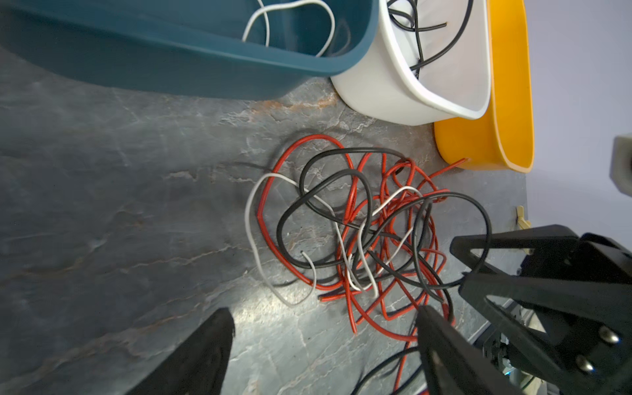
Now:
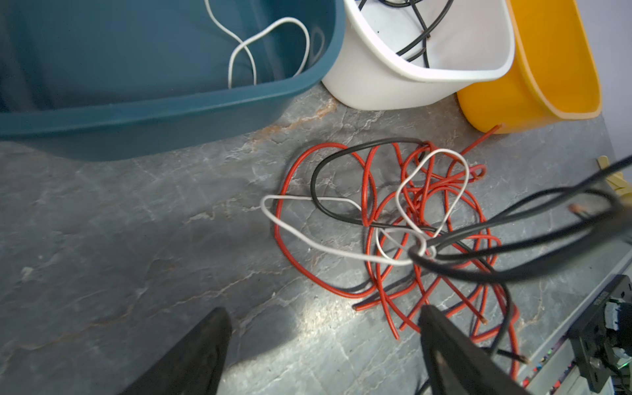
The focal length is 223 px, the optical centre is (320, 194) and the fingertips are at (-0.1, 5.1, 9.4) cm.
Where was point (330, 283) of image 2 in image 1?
[302, 271]
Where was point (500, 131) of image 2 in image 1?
[460, 165]
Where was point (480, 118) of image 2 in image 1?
[449, 150]
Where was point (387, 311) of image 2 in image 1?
[349, 305]
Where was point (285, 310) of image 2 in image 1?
[255, 290]
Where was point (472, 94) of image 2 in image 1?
[447, 127]
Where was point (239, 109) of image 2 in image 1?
[271, 71]
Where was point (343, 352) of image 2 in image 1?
[302, 339]
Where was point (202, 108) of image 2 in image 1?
[239, 57]
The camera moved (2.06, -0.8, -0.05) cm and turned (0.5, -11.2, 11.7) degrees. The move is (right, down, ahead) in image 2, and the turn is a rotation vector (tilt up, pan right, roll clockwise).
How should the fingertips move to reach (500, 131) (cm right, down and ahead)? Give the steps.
Match in image 1: (460, 165)
Lens distortion: small
With the camera's turn undone = (460, 165) rotated by (-0.5, 11.2, -11.7) degrees = (519, 125)
Parallax in x = 519 - 500 = 19 px
Pixels from centre = 519 - 320 = 199 px
Depth = (focal length * move right - pixels from centre * move ahead) / parallax = (223 * 2.06 - 199 * (-0.05)) / 19 = (459.38 - (-9.95)) / 19 = 469.33 / 19 = 24.7 cm
Right of the camera ≈ 20.0 cm
Down from the camera ≈ -6.5 cm
Offset = (right, down, depth) - fingertips = (20.0, -6.5, 24.7) - (-0.1, 5.1, 9.4) = (20.1, -11.6, 15.3) cm
Between the fingers? no
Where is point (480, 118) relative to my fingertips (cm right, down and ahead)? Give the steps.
Match in image 1: (449, 150)
Lens distortion: small
With the camera's turn undone = (449, 150) rotated by (-0.5, 11.2, -11.7) degrees = (501, 112)
Parallax in x = 501 - 480 = 21 px
Pixels from centre = 501 - 320 = 181 px
Depth = (focal length * move right - pixels from centre * move ahead) / parallax = (223 * 2.06 - 181 * (-0.05)) / 21 = (459.38 - (-9.05)) / 21 = 468.43 / 21 = 22.3 cm
Right of the camera ≈ 16.1 cm
Down from the camera ≈ -7.1 cm
Offset = (right, down, depth) - fingertips = (16.1, -7.1, 22.3) - (-0.1, 5.1, 9.4) = (16.2, -12.2, 12.9) cm
Between the fingers? no
